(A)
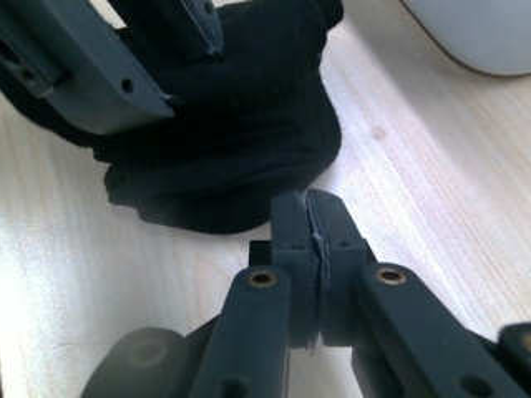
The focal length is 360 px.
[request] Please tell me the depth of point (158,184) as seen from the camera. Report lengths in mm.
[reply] 104
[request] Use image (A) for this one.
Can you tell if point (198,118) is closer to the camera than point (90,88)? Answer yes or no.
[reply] No
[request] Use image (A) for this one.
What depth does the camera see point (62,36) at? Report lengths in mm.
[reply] 65
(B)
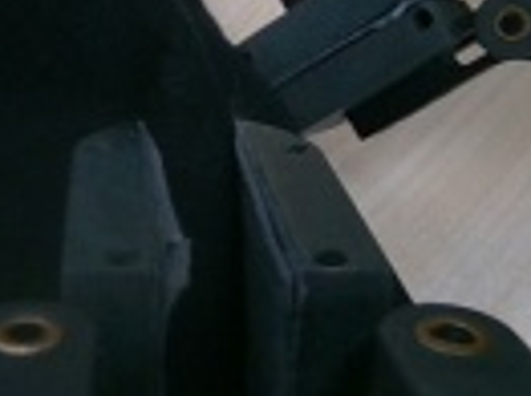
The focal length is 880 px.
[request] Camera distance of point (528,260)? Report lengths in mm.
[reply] 179
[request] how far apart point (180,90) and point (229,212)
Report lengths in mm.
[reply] 14
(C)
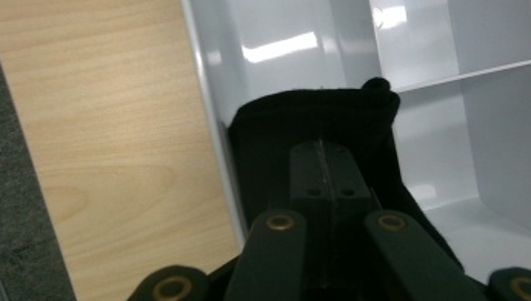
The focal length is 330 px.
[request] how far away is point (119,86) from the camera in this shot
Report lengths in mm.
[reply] 174
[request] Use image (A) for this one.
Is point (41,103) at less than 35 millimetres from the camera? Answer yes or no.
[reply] No
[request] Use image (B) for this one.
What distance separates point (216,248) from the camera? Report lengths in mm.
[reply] 92
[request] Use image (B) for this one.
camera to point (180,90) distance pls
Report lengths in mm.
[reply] 94
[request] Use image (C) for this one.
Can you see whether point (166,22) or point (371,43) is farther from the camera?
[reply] point (166,22)
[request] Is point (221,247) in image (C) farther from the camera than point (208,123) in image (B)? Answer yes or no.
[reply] Yes
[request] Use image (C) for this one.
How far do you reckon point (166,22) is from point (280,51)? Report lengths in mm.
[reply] 60
